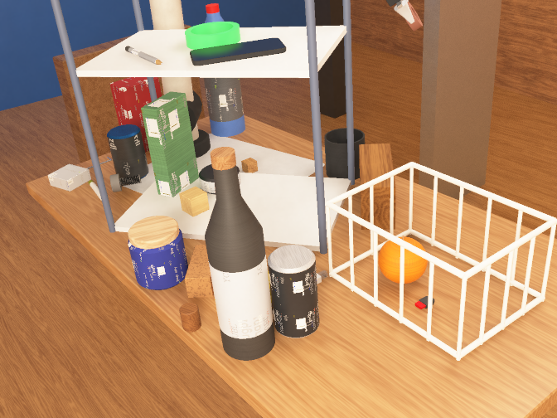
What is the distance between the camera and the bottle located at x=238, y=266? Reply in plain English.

The camera is separated from the bottle located at x=238, y=266 by 0.79 meters.

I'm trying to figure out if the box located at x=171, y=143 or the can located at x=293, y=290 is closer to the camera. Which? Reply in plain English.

Looking at the box located at x=171, y=143 and the can located at x=293, y=290, what sits nearer the lens is the can.

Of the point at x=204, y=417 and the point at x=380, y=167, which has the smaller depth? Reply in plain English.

In this photo, of the point at x=204, y=417 and the point at x=380, y=167, the one closer to the camera is the point at x=380, y=167.

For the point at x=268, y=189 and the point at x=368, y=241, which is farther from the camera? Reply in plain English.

When the point at x=268, y=189 and the point at x=368, y=241 are compared by camera distance, the farther is the point at x=268, y=189.

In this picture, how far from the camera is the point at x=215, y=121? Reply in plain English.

The z-distance from the camera to the point at x=215, y=121 is 1.54 meters.

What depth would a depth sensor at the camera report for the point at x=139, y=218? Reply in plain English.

From the viewpoint of this photo, the point at x=139, y=218 is 1.21 meters away.

